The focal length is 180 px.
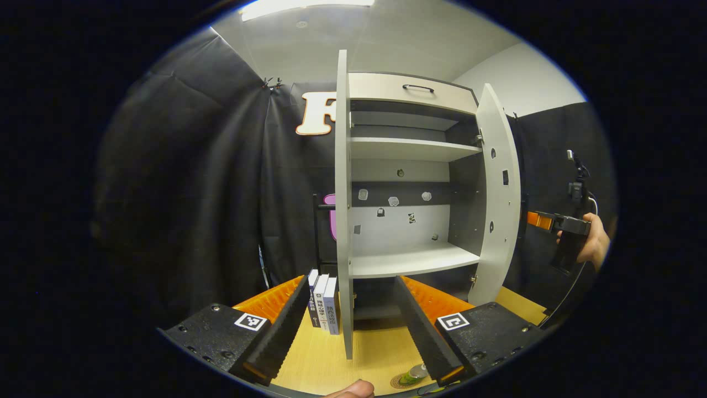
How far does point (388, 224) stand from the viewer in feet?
2.409

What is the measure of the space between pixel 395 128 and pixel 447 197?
427 millimetres

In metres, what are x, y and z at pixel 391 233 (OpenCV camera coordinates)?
(0.167, 0.153, 0.736)

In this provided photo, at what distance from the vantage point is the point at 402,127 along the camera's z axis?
72.2 centimetres

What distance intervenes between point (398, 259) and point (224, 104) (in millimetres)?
984

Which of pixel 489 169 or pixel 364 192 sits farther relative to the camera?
pixel 364 192

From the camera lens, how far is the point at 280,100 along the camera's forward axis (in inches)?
31.30

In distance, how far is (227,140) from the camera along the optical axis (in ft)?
1.767

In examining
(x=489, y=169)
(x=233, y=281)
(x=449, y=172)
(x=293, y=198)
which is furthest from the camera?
(x=293, y=198)

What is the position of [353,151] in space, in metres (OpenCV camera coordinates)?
(0.004, -0.202, 0.593)

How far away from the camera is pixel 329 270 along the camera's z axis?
853 mm

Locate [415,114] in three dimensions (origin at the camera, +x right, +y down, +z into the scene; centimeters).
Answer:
(23.2, -36.8, 54.6)

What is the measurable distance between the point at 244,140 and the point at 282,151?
0.710ft

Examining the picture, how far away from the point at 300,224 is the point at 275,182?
0.870ft

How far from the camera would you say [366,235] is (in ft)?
2.417

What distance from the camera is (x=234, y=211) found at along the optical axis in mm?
603

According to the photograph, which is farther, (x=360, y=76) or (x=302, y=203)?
(x=302, y=203)

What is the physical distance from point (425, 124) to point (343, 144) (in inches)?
24.41

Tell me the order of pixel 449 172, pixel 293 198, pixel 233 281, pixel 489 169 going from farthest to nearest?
1. pixel 293 198
2. pixel 449 172
3. pixel 233 281
4. pixel 489 169

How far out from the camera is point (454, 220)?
68.9cm

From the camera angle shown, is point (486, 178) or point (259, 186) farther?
point (259, 186)

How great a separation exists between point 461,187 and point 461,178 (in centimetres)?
4.2

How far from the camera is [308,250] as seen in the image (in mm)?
844
